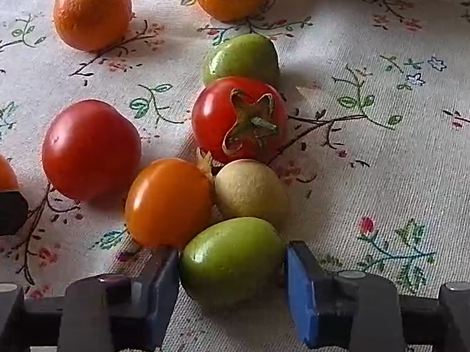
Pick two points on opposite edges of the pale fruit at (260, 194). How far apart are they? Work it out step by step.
Real size ≈ 2.7 cm
Edges: (213, 183), (288, 201)
Apparent size = √((288 − 213)² + (201 − 183)²) = 77 px
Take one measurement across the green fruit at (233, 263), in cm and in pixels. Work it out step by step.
Real size ≈ 2.4 cm
Edges: (222, 221), (244, 301)
Apparent size = √((244 − 222)² + (301 − 221)²) = 83 px
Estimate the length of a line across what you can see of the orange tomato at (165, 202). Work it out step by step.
Real size ≈ 3.0 cm
Edges: (125, 204), (213, 201)
Apparent size = √((213 − 125)² + (204 − 201)²) = 88 px
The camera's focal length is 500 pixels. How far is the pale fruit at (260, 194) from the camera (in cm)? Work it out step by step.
Distance from the camera = focal length × real size / apparent size = 500 × 2.7 / 77 = 17.5 cm
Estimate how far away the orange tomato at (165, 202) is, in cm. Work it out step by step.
Distance from the camera = focal length × real size / apparent size = 500 × 3.0 / 88 = 17.0 cm
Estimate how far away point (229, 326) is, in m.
0.151
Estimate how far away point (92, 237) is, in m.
0.182
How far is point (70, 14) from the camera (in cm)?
22.8
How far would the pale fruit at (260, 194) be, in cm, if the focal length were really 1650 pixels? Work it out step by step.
Distance from the camera = focal length × real size / apparent size = 1650 × 2.7 / 77 = 57.9 cm
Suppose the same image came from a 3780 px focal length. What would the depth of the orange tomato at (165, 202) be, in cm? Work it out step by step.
Distance from the camera = focal length × real size / apparent size = 3780 × 3.0 / 88 = 128.9 cm
